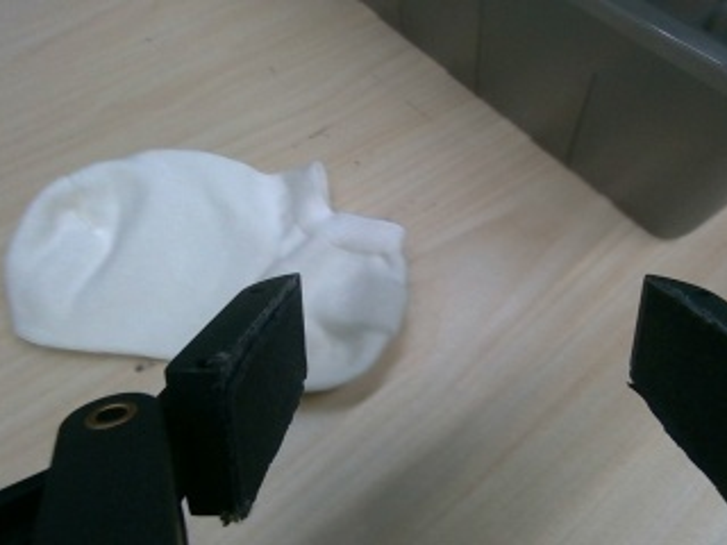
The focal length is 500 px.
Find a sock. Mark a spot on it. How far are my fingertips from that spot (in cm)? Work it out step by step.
Where the fingertips would meet: at (469, 305), depth ≈ 11.4 cm
Sock: at (182, 255), depth ≈ 18.1 cm
Ahead = object depth − fingertip depth = 18.1 − 11.4 = 6.7 cm
Right of the fingertips ≈ -10.0 cm
Down from the fingertips ≈ -1.4 cm
Distance = √(ahead² + right² + down²) = √(6.7² + (-10.0)² + (-1.4)²) = 12.1 cm
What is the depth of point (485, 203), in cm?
20.4
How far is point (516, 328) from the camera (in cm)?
17.6
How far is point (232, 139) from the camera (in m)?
0.221
